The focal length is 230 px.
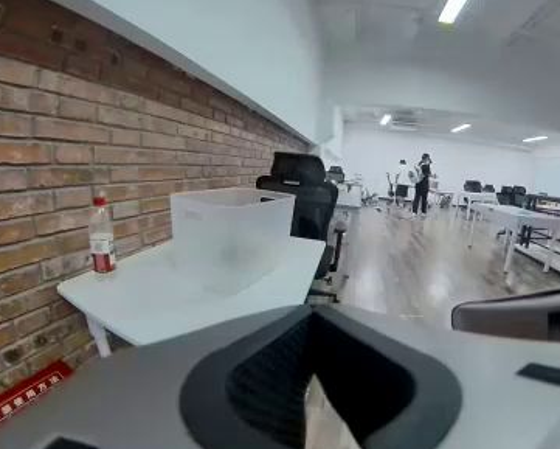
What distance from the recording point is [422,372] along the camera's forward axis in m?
0.05

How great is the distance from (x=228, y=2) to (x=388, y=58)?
2.77 m

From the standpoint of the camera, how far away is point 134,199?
72.7 centimetres

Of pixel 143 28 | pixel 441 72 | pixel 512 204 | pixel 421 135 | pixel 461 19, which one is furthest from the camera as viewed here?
pixel 421 135

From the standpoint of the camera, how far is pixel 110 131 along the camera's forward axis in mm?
586

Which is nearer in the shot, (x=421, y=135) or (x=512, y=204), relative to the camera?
(x=512, y=204)

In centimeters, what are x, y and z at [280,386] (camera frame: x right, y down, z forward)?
(-0.1, 6.3, 8.5)

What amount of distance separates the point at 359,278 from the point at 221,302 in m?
1.97

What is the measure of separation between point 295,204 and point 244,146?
48.9 cm

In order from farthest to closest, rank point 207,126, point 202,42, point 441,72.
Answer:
point 441,72, point 207,126, point 202,42

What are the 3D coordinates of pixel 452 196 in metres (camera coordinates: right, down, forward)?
(4.222, -0.581, 4.869)

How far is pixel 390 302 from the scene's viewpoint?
185.1 cm

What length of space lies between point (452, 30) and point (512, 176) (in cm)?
433.8

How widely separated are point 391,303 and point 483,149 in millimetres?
5047

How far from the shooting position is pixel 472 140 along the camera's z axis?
164.56 inches

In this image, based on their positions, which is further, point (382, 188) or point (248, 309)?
point (382, 188)

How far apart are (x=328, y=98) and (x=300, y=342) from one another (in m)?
3.43

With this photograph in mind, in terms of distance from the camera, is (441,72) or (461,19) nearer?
(461,19)

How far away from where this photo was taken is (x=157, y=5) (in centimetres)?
44.5

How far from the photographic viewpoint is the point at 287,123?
177.2 cm

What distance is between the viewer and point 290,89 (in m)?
1.69

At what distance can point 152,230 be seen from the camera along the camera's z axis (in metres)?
0.83

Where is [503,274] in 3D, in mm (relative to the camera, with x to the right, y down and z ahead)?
(2607, 693, 2092)
